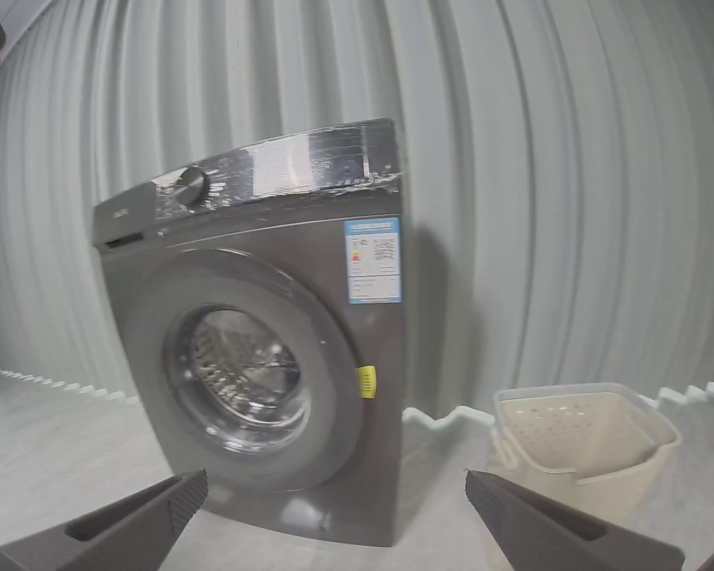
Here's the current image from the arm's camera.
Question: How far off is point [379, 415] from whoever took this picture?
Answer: around 411 mm

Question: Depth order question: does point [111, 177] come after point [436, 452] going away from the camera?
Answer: yep

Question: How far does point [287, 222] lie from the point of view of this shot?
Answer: around 373 mm

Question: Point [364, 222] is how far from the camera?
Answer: around 361 mm

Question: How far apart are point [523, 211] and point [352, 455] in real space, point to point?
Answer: around 858 mm

